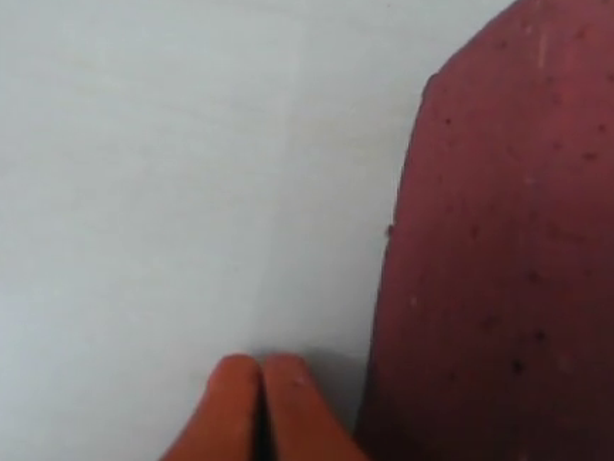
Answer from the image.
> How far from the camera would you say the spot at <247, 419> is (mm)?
92 mm
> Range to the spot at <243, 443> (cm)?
8.7 cm
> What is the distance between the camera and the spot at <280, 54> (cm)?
13.5 cm
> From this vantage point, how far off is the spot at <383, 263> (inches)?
5.1 in
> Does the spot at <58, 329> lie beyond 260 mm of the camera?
No
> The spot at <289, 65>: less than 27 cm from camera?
Yes
